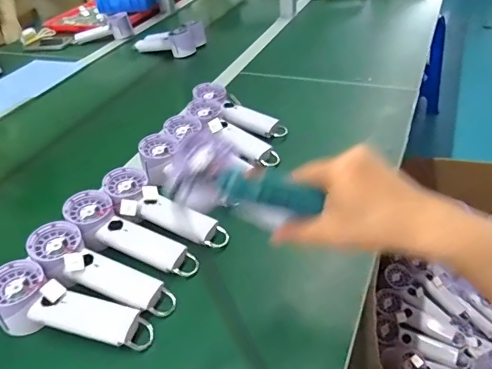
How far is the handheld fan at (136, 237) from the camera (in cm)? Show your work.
Edge pixels: (67, 199), (186, 277)
Physical span ≈ 18.7 cm
Span in pixels = √((186 − 67)² + (277 − 199)²) = 142 px
Focal length ≈ 420 px
Distance = focal length × physical span ÷ span in pixels = 420 × 18.7 ÷ 142 = 55.3 cm
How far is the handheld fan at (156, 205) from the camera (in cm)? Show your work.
Edge pixels: (107, 172), (219, 248)
Physical span ≈ 18.7 cm
Span in pixels = √((219 − 107)² + (248 − 172)²) = 135 px
Distance = focal length × physical span ÷ span in pixels = 420 × 18.7 ÷ 135 = 58.2 cm
